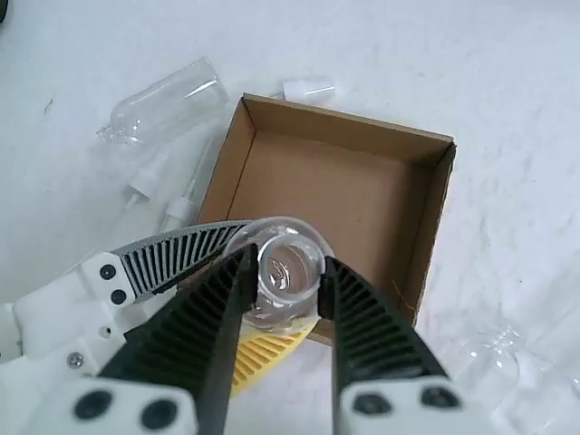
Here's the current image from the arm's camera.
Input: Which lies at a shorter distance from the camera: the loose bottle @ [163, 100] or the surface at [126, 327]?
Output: The surface at [126, 327].
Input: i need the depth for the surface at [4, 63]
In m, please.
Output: 0.395 metres.
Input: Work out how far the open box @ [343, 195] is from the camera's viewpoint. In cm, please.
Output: 32.4 centimetres.
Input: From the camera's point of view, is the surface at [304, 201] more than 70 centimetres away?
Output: No.
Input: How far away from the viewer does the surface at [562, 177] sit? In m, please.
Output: 0.310 metres.
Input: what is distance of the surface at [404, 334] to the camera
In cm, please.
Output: 10.2 centimetres.
